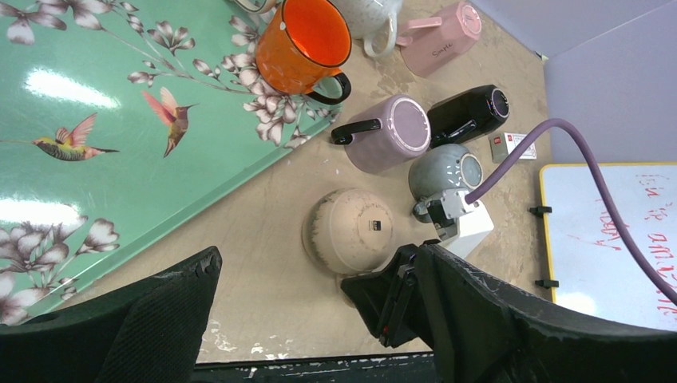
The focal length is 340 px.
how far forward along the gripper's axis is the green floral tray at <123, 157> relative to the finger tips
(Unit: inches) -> About 6.2 in.
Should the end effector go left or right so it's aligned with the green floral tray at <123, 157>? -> Left.
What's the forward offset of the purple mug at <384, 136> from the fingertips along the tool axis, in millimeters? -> About 252 mm.
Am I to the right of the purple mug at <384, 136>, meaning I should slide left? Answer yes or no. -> No.
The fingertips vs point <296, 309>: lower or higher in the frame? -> Higher.
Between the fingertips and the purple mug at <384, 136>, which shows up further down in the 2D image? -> The fingertips.
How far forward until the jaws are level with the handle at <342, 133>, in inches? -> About 10.3 in.
